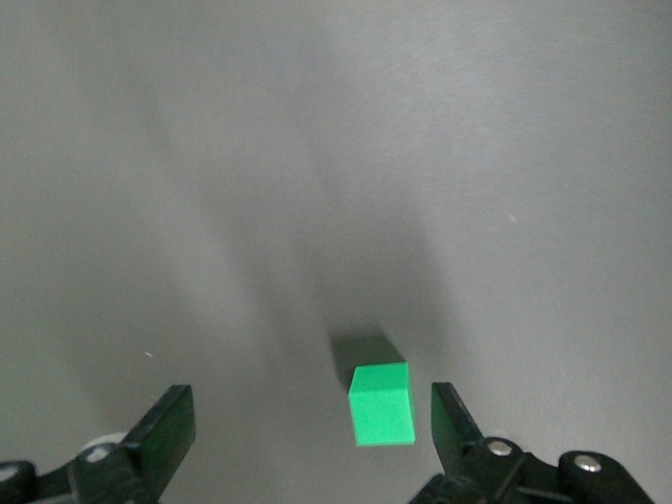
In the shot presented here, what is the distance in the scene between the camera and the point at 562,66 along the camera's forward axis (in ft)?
0.70

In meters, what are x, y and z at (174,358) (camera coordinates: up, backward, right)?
(-0.072, -0.288, -0.117)

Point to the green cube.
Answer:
(380, 404)

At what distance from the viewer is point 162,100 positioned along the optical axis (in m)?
0.25

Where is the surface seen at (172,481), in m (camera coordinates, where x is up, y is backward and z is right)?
(-0.173, -0.310, -0.128)

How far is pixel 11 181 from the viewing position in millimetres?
279

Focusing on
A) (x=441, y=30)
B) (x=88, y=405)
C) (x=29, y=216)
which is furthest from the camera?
(x=88, y=405)

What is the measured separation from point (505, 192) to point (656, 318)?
0.11 meters

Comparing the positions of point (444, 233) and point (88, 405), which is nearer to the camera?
point (444, 233)

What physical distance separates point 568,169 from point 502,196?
37 millimetres

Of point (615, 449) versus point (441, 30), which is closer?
point (441, 30)

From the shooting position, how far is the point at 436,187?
23.6 centimetres

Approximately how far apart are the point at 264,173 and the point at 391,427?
0.553 ft

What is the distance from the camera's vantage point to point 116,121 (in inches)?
10.17

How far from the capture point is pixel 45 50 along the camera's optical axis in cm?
25.6

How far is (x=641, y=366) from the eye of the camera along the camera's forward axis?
0.781 ft

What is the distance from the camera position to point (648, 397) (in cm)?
24.1

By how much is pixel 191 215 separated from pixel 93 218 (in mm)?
72
